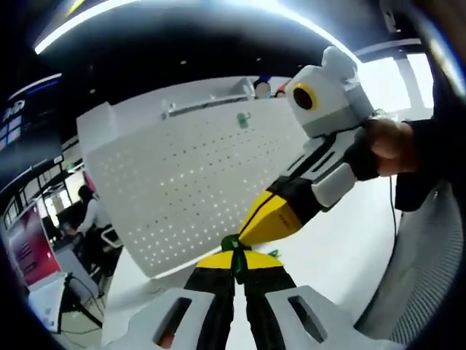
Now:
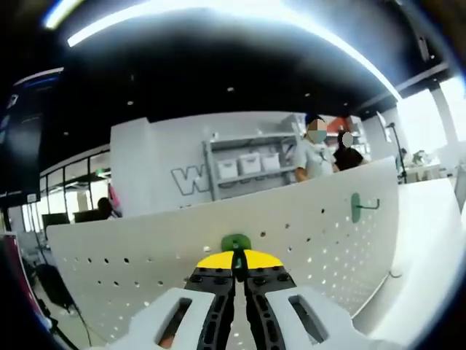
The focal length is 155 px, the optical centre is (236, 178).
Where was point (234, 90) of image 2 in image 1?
[186, 62]
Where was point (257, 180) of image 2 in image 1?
hidden
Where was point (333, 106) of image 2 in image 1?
[287, 68]
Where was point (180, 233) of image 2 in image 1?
[158, 130]
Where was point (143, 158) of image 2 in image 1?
[110, 140]
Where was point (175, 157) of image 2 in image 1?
[138, 133]
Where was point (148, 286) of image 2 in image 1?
[146, 156]
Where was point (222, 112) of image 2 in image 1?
[177, 84]
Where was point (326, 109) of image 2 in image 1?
[280, 70]
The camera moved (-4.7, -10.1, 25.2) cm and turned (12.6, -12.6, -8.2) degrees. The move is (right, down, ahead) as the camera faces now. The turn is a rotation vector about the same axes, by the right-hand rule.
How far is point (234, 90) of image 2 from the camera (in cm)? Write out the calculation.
Match in image 1: (186, 62)
Lens distortion: too large to triangulate
Depth by eye ~ 223.0 cm
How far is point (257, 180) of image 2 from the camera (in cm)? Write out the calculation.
Match in image 1: hidden, so can't triangulate
Depth by eye ~ 270.5 cm
